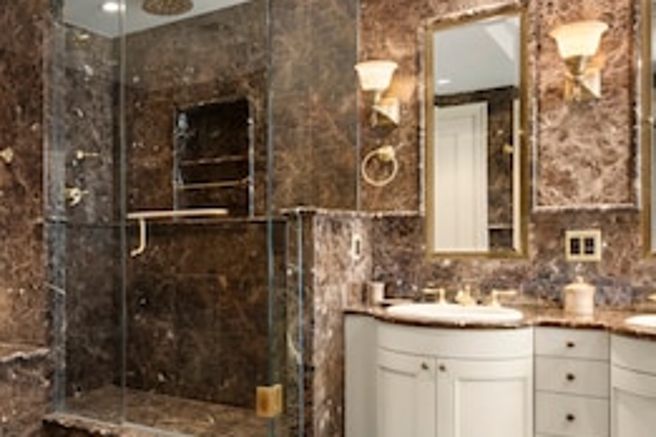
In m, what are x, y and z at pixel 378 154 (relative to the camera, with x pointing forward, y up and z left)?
(3.33, 0.32, -0.21)

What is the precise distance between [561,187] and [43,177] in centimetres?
241

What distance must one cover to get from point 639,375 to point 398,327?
814 mm

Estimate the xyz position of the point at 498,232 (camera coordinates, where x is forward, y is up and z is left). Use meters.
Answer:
(3.10, -0.07, -0.72)

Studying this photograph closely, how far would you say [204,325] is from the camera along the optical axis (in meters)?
3.43

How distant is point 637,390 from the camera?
7.92 ft

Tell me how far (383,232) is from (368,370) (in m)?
0.73

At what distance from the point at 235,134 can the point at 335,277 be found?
1083mm

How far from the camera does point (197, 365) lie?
3.42m

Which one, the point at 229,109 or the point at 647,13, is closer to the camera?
the point at 647,13

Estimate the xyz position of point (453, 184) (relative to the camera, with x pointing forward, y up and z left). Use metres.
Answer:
(3.18, 0.16, -0.54)

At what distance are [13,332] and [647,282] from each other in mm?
2955

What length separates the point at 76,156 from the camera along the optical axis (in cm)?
320

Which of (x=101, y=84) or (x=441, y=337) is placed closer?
(x=441, y=337)

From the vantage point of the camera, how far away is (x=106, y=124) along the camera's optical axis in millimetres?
3395

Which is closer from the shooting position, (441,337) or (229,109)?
(441,337)

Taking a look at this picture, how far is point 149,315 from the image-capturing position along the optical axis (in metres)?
3.44

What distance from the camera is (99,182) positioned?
131 inches

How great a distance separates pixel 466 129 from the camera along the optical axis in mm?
3186

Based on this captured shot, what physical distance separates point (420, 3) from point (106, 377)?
250 cm

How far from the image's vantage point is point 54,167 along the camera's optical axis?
10.0ft
